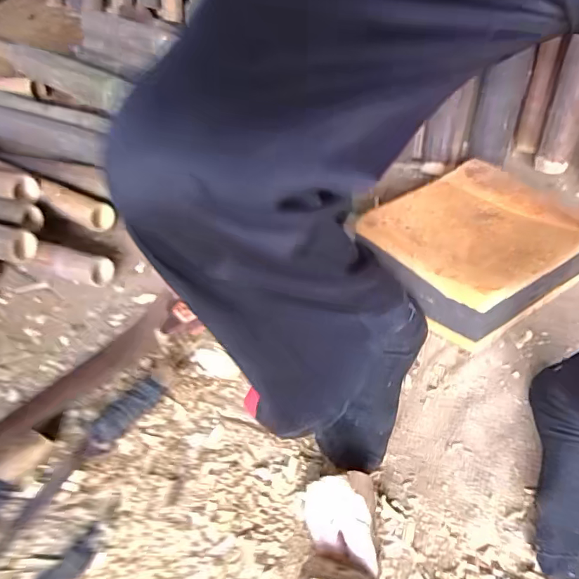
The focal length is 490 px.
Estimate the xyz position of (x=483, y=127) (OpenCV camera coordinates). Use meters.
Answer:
(0.342, -0.281, 0.858)

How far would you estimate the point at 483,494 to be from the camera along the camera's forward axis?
50.2 cm

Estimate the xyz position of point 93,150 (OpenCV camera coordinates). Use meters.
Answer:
(-0.399, -0.281, 1.094)

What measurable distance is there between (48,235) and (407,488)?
2.416 feet

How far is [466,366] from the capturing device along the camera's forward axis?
0.631m

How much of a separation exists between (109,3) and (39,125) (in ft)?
2.240

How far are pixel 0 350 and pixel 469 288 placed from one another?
2.260ft

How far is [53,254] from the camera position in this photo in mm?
813

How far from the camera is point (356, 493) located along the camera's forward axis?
479 millimetres

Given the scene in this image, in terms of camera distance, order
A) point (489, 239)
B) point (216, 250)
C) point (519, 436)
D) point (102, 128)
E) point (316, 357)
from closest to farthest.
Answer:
1. point (216, 250)
2. point (316, 357)
3. point (519, 436)
4. point (489, 239)
5. point (102, 128)

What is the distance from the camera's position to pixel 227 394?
0.658 m

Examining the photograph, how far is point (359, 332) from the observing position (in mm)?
523

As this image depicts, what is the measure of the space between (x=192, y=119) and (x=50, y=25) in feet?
6.075

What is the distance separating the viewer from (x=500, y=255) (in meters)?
0.621

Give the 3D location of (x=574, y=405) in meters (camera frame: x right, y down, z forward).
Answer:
(0.297, 0.121, 0.477)

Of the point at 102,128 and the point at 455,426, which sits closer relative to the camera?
the point at 455,426

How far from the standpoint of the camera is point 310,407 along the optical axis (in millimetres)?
489

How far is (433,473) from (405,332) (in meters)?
0.168

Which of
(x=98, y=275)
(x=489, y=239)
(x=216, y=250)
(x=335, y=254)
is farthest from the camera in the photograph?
(x=98, y=275)

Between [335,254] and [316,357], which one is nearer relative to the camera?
[335,254]

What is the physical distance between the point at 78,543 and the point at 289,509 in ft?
0.738

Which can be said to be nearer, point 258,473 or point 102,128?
point 258,473

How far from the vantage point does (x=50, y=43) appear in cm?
180.2
